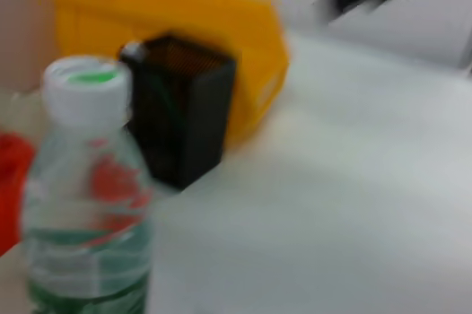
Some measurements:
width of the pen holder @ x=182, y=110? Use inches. I'd say 3.4 inches.
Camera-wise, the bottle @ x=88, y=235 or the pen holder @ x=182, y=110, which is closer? Going with the bottle.
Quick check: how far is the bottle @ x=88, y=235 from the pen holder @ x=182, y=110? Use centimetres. ~20.8 centimetres
